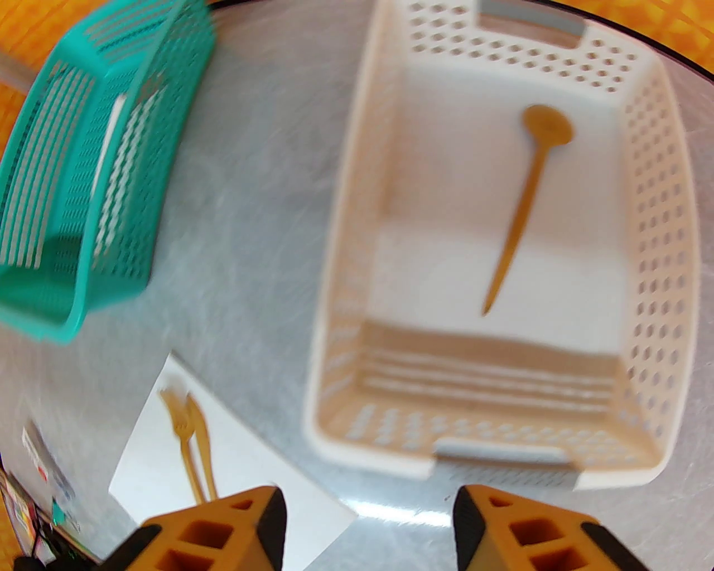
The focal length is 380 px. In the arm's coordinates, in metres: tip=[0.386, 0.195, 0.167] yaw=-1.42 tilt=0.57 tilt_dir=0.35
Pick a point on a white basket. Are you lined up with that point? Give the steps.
White basket: pixel (341, 251)
Going straight down, the gripper lands at: (394, 398)
Gap right in the picture: about -0.021 m
Gap up in the picture: about 0.082 m
Picture right, in the arm's axes = (cos(yaw), sin(yaw)) = (cos(-1.42), sin(-1.42)) = (0.150, -0.989)
Picture up, in the arm's axes = (-sin(yaw), cos(yaw)) = (0.989, 0.150)
Move = gap right * picture right + gap up * picture up = -0.021 * (0.150, -0.989) + 0.082 * (0.989, 0.150) = (0.078, 0.033) m
Target = tip + move = (0.386, 0.195) + (0.078, 0.033) = (0.464, 0.228) m
Distance to move = sqrt(0.078^2 + 0.033^2) = 0.085 m
Lined up (within 0.02 m)? 0.085 >= 0.02, so no
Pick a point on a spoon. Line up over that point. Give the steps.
Spoon: pixel (529, 189)
Going straight down, the gripper lands at: (394, 398)
Gap right in the picture: about 0.101 m
Gap up in the picture: about 0.143 m
Picture right, in the arm's axes = (cos(yaw), sin(yaw)) = (cos(-1.42), sin(-1.42)) = (0.150, -0.989)
Picture up, in the arm's axes = (-sin(yaw), cos(yaw)) = (0.989, 0.150)
Move = gap right * picture right + gap up * picture up = 0.101 * (0.150, -0.989) + 0.143 * (0.989, 0.150) = (0.157, -0.078) m
Target = tip + move = (0.386, 0.195) + (0.157, -0.078) = (0.543, 0.117) m
Distance to move = sqrt(0.157^2 + (-0.078)^2) = 0.175 m
Lined up before the move (within 0.02 m)? 0.175 >= 0.02, so no
